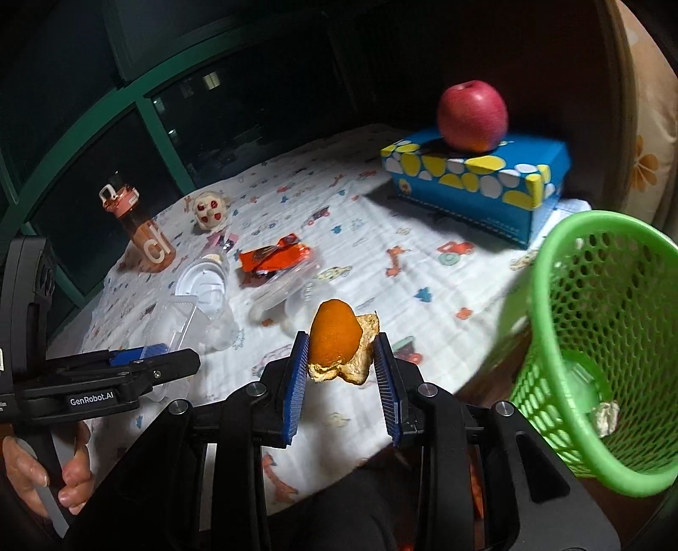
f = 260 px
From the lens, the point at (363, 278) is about 28.8 cm away.
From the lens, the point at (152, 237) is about 45.5 cm away.
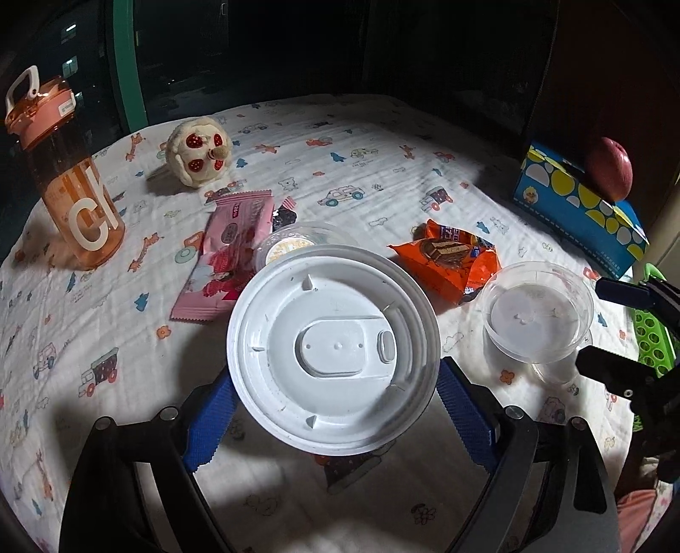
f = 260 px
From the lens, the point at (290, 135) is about 37.4 cm away.
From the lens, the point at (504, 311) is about 17.8 cm away.
